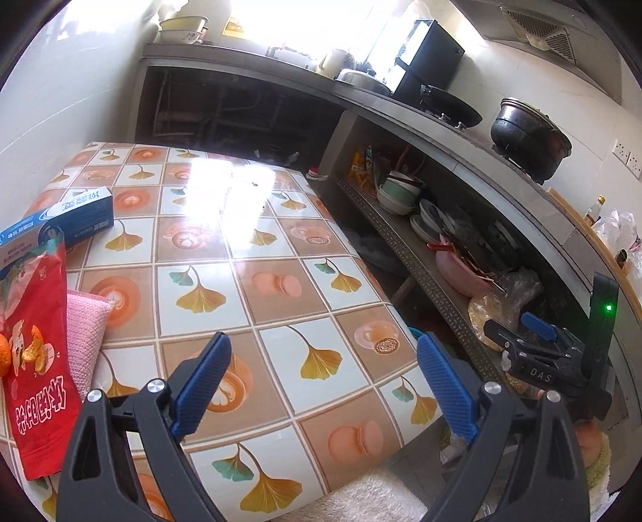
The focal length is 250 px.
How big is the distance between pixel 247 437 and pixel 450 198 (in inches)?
49.28

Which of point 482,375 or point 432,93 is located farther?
point 432,93

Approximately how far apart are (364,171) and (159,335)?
103.7 centimetres

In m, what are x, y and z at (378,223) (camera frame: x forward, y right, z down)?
(0.896, 0.216, -0.178)

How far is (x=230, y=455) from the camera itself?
5.47 inches

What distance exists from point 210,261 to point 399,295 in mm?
720

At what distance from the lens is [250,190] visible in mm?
433

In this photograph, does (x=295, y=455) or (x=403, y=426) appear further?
(x=403, y=426)

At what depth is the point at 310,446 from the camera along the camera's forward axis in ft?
0.553

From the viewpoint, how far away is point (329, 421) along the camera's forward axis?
19.1cm

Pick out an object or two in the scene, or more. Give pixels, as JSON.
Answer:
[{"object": "blue-white box", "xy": [60, 223]}, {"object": "red snack bag", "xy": [36, 361]}, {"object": "pink cloth", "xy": [86, 333]}]

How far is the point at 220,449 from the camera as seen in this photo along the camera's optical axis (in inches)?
5.49

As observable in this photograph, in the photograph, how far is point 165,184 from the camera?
0.346 meters

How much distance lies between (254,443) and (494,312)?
69.1 cm

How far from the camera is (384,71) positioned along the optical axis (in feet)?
3.466

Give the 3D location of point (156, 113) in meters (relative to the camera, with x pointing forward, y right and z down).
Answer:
(0.968, -0.957, -0.916)

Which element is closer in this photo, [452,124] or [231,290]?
[231,290]

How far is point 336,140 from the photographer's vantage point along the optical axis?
103.8cm
